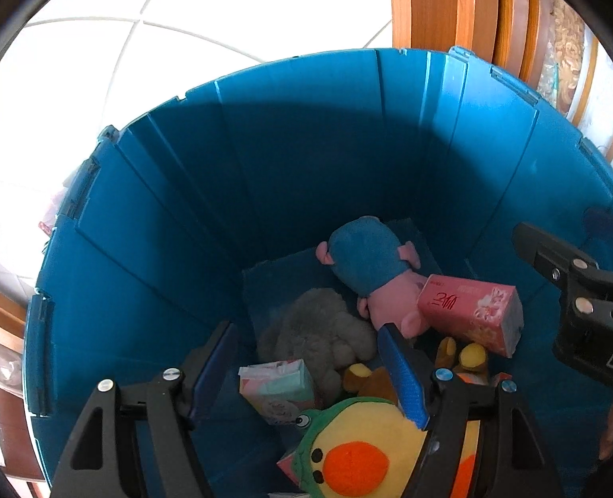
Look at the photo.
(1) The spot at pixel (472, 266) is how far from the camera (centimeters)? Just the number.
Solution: 27.4
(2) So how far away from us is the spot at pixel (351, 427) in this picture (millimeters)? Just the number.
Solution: 144
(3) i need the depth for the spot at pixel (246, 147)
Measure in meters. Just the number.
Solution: 0.237
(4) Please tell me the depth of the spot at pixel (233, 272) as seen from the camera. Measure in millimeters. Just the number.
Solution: 355
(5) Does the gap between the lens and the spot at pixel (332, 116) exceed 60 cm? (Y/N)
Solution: N
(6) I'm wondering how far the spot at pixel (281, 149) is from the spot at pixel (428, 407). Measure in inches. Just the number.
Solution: 10.1
